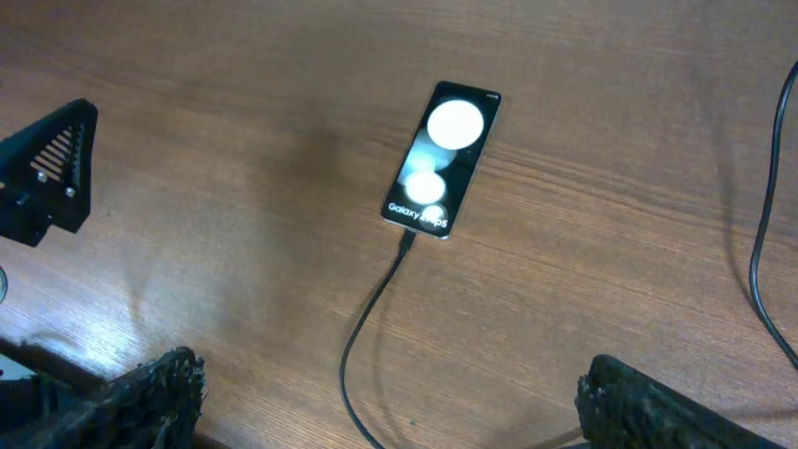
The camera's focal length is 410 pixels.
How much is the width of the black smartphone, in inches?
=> 2.8 inches
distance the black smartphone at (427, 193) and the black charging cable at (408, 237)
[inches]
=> 1.9 inches
